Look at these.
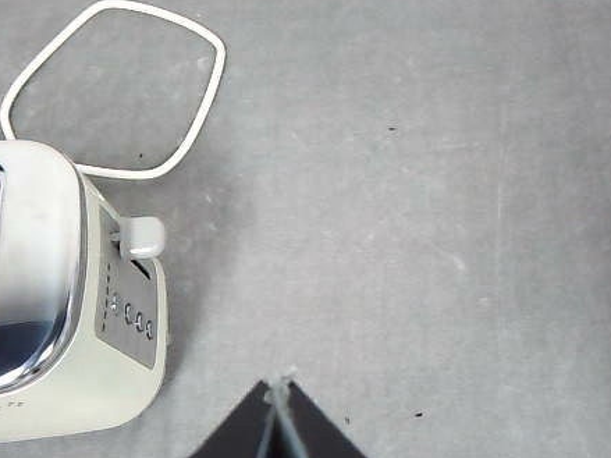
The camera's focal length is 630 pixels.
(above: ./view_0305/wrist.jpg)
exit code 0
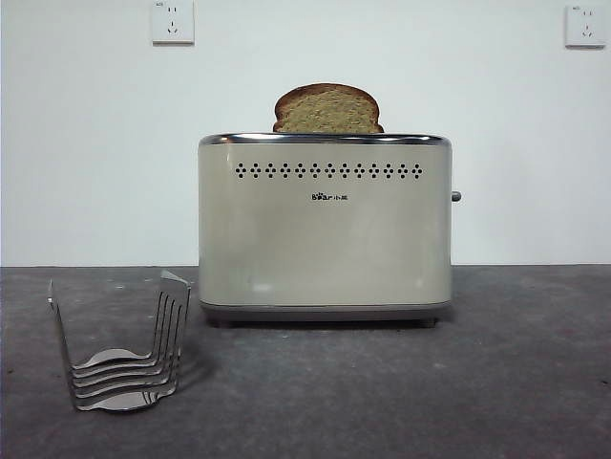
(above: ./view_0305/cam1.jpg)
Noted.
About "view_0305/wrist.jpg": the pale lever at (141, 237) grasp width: 3.2 cm
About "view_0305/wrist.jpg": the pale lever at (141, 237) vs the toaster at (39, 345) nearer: the toaster
